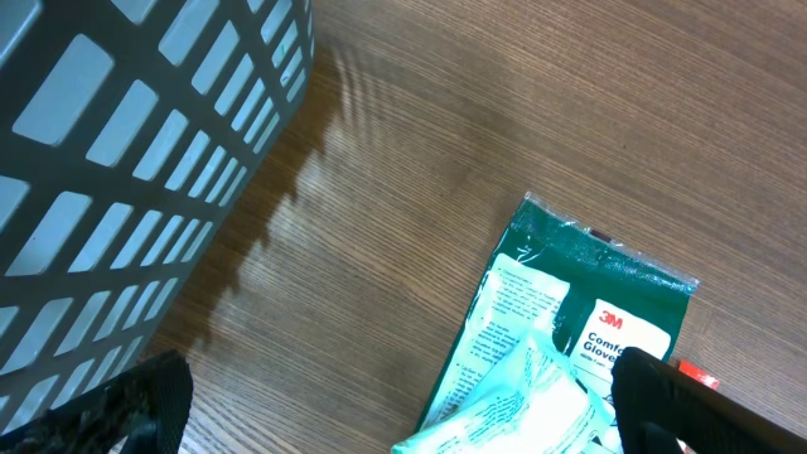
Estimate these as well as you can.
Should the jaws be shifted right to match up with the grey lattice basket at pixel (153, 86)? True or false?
False
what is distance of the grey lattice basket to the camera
It's 12.0 cm away.
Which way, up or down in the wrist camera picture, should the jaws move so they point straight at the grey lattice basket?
Shift up, then it points at the grey lattice basket.
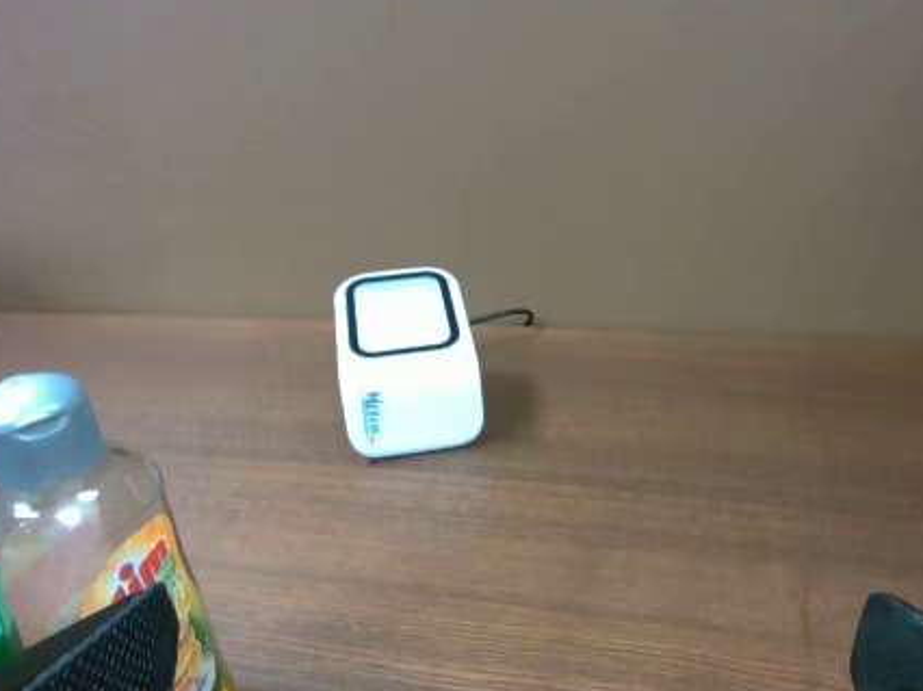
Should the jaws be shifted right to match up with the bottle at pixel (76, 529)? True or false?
False
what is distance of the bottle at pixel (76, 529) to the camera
It's 21.4 cm away.
